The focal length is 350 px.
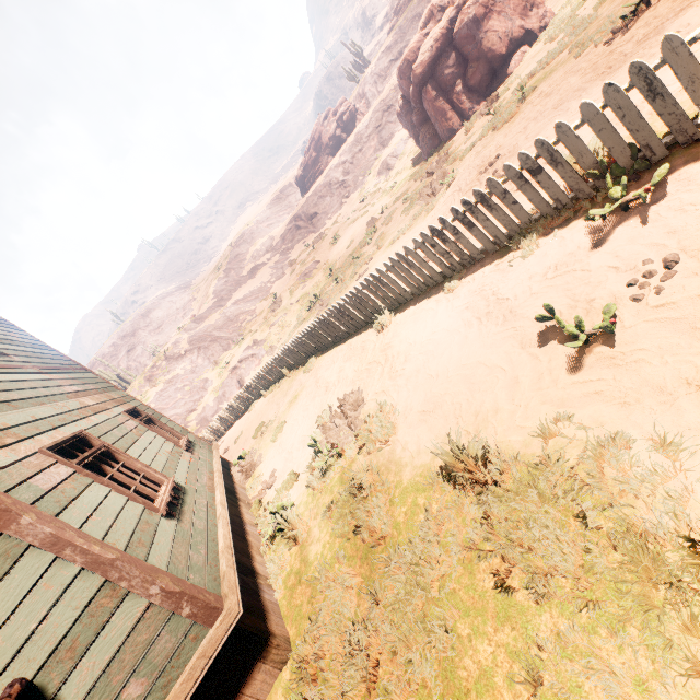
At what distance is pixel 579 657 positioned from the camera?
183cm

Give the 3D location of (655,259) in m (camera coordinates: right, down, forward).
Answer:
(2.65, -0.78, 3.04)

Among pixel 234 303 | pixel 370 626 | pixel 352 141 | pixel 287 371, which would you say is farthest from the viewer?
pixel 352 141

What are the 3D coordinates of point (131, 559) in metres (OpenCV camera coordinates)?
(-1.91, 1.84, 3.07)

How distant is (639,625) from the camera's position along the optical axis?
173cm

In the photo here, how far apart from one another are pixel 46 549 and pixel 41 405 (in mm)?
3306

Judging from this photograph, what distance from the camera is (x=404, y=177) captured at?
25.3 metres

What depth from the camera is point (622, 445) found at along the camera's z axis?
7.52 feet

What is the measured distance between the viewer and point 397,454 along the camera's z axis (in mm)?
4312

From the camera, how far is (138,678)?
9.78 ft

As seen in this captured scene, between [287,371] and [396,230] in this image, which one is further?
[396,230]

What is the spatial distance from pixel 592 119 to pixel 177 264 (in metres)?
84.4

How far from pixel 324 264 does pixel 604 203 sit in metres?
23.2

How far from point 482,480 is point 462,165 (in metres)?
10.8

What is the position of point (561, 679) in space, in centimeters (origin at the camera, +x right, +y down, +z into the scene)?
(110, 171, 182)

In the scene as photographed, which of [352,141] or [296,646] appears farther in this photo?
[352,141]

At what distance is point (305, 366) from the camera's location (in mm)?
11930

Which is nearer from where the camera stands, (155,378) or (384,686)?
(384,686)

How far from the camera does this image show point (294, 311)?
24609 millimetres

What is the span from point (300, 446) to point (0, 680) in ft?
16.9

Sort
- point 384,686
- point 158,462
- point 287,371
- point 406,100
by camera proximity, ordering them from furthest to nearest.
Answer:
point 406,100, point 287,371, point 158,462, point 384,686

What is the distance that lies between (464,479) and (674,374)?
5.57 ft

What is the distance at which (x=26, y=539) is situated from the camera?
274 centimetres
